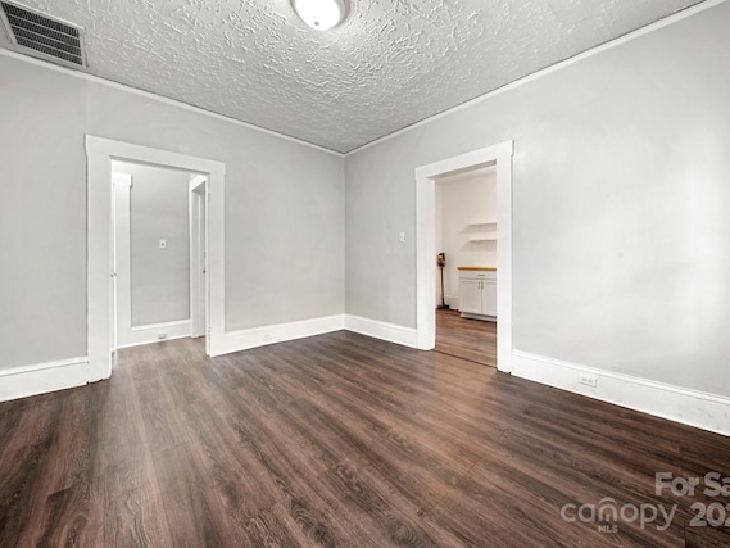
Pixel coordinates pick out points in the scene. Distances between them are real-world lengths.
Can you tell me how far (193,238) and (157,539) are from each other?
12.7 feet

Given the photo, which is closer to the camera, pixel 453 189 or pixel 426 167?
pixel 426 167

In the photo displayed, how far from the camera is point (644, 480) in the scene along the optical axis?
1395 mm

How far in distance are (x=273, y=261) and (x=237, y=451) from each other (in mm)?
2574

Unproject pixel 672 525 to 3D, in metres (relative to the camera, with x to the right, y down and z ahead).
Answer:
(1.29, 1.05, 1.16)

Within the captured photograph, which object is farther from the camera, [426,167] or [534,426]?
[426,167]

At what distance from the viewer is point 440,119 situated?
130 inches

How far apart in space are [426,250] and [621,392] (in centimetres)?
218

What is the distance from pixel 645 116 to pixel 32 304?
5.04 metres

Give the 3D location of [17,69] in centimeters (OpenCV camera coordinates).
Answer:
(-280, -165, 247)

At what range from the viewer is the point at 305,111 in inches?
129

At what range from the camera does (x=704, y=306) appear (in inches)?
71.8

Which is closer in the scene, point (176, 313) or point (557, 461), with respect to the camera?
point (557, 461)

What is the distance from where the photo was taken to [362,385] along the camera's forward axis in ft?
8.47

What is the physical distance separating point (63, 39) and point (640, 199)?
4480 mm

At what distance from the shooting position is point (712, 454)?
1.56 metres

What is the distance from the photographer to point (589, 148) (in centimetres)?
228

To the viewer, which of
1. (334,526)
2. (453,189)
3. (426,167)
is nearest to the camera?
(334,526)

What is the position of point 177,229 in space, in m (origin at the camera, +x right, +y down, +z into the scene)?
(-2.69, -0.65, 4.33)

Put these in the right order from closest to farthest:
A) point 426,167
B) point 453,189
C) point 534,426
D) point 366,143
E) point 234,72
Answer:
point 534,426 → point 234,72 → point 426,167 → point 366,143 → point 453,189

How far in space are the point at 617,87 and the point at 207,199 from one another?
4.02 m

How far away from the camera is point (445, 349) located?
140 inches

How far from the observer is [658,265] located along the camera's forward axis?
199cm
